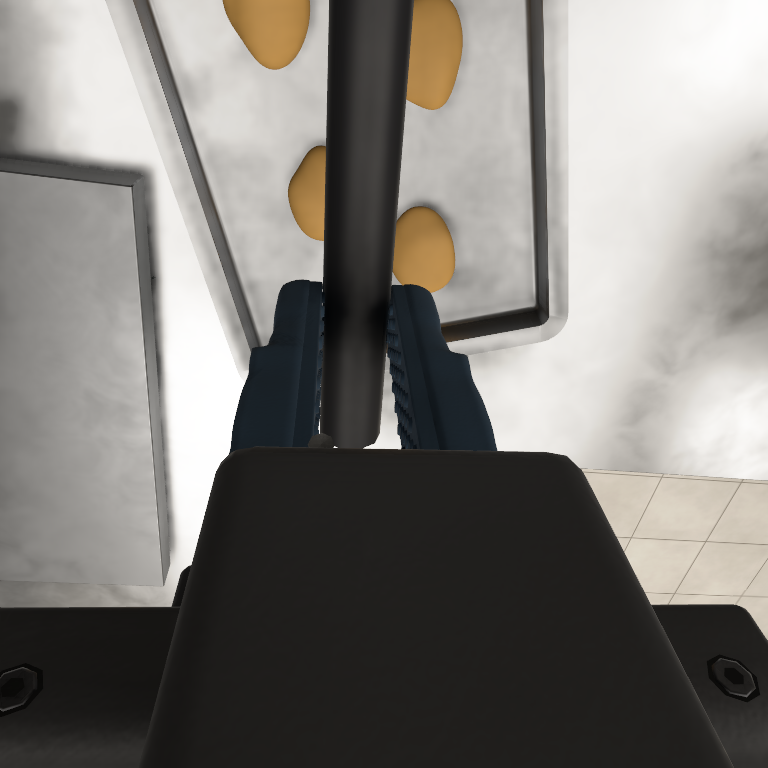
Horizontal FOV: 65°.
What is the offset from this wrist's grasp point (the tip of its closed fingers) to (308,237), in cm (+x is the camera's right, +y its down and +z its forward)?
(-6.8, -12.8, 44.5)

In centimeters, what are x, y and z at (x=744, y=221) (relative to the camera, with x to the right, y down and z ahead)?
(37.9, -17.1, 63.8)

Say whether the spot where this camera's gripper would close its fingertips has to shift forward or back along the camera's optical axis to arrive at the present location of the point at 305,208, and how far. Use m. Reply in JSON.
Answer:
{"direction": "forward", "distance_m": 0.396}

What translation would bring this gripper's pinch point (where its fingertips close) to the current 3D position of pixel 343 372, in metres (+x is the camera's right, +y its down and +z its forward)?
(-0.003, 0.017, -0.004)

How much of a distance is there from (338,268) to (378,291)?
0.038 ft

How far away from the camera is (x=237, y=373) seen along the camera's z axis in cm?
69.6

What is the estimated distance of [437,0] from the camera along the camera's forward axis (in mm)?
488

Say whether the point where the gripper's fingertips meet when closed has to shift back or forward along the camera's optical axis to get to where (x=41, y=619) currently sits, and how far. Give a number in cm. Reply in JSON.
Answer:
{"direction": "back", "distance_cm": 10.8}

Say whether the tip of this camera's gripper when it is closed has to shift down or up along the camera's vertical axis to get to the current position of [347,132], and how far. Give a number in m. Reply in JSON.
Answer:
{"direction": "up", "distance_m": 0.036}

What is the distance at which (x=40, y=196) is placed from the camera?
0.54m

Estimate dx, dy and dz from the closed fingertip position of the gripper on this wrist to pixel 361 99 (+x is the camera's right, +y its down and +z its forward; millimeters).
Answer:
(3, -41, -37)

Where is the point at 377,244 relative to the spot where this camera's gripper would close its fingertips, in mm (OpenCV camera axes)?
(6, -14, -20)

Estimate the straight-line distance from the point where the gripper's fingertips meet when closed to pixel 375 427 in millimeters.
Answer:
34

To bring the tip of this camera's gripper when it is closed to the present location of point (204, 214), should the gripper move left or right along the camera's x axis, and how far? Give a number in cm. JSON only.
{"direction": "left", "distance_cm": 15.7}

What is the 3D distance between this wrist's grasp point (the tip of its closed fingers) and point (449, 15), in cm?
43.2

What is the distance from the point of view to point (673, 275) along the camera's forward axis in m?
0.67

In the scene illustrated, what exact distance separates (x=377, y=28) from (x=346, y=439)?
0.10m

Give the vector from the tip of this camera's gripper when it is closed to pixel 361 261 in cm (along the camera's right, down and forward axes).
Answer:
(0.2, -1.0, -1.9)

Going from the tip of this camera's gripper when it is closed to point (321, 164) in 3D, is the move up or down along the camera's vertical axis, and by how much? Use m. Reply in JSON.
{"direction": "up", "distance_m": 0.179}
